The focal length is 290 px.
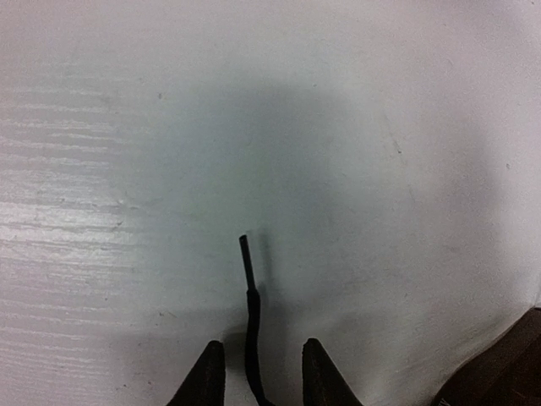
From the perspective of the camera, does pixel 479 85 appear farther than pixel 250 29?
Yes

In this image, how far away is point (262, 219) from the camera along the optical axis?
3.82 inches

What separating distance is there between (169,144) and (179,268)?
0.04 meters

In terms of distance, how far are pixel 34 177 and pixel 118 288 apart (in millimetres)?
46

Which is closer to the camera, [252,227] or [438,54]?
[252,227]

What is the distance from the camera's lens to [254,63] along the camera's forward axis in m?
0.09

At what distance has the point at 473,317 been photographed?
14.8 centimetres

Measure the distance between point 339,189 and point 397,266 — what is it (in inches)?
1.87

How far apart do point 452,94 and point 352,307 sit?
0.12 meters

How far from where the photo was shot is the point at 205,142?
0.09 m

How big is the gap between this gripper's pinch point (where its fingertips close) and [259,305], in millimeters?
16

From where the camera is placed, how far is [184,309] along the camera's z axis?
0.09 meters

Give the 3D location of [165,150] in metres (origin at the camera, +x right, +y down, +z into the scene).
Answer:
(-0.031, -0.017, 0.086)

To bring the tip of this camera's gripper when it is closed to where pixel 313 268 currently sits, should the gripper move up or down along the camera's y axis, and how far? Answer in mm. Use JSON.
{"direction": "up", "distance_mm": 27}

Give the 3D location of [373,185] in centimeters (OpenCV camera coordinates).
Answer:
(4.4, -0.7, 11.1)

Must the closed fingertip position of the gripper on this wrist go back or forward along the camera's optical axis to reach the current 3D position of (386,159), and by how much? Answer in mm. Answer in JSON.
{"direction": "forward", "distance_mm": 19}

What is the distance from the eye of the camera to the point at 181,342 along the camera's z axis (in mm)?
90

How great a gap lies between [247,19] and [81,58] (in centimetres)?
5.9

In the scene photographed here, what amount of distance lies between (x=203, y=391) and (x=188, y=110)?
82 mm

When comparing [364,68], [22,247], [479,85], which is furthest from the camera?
[479,85]

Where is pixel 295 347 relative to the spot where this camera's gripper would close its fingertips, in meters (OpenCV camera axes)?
(0.010, 0.005, 0.011)

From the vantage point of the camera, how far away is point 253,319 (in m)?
0.10

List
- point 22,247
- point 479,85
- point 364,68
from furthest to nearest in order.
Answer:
point 479,85 → point 364,68 → point 22,247

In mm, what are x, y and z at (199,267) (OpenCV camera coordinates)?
(-21, 21, 91)

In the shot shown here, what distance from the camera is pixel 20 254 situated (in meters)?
0.07

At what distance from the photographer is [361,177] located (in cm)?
10.9

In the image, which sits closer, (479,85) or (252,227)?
(252,227)
